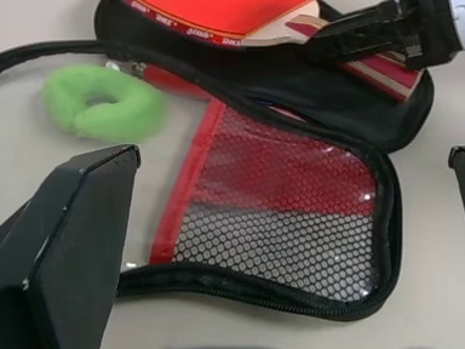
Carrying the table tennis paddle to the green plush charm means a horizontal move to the left in the frame.
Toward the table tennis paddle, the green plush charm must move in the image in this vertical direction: up.
